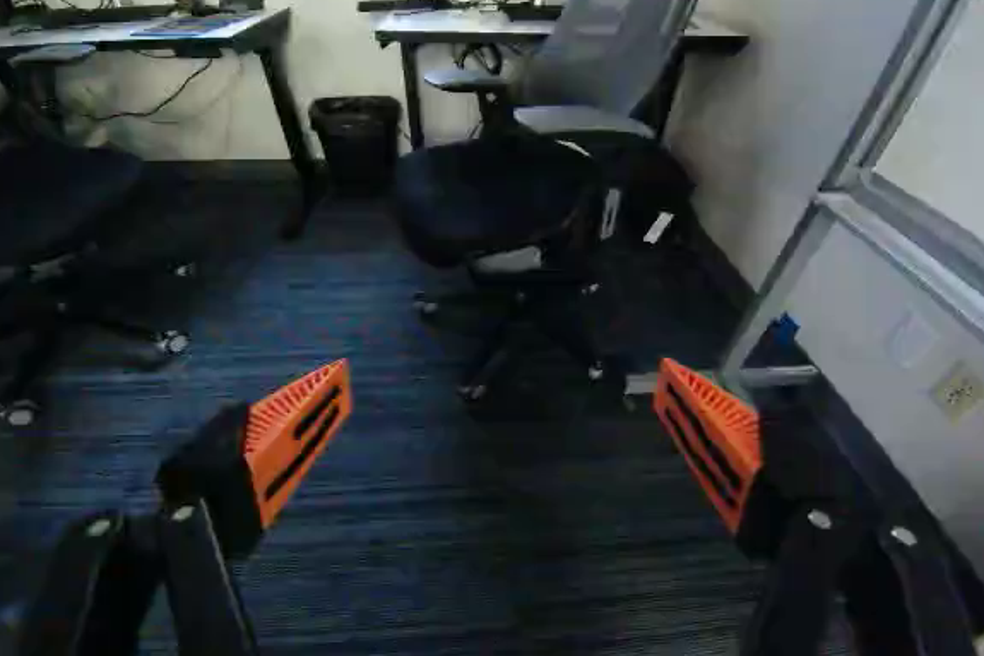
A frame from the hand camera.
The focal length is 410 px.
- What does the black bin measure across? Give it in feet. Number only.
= 1.1
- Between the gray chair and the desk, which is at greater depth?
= desk
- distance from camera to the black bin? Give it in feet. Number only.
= 6.0
